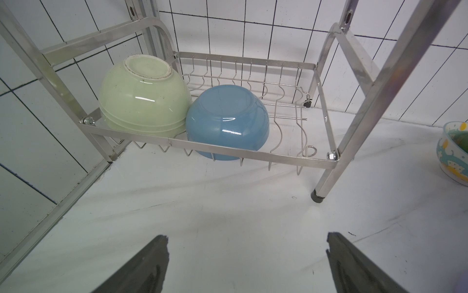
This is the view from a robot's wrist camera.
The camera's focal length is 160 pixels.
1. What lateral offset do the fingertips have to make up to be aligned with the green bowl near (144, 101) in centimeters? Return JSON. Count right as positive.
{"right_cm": -10}
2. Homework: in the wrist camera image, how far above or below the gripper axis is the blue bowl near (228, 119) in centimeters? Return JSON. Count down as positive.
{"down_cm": -3}
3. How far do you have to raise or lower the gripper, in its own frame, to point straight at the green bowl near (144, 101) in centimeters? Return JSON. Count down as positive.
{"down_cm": -5}
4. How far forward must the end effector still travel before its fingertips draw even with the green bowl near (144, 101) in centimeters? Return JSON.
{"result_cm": 11}
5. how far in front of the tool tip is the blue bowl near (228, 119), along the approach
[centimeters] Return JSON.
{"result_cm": 11}
